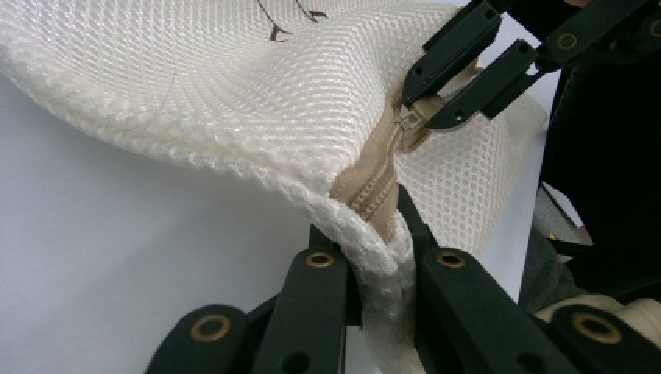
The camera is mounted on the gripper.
spatial distance the spot at pixel (378,298) to the spot at pixel (134,111) (millimeters):
73
depth diff the spot at pixel (293,17) - the spot at pixel (378,298) (millimeters):
111
distance from camera to the spot at pixel (58,354) (millimeters):
77
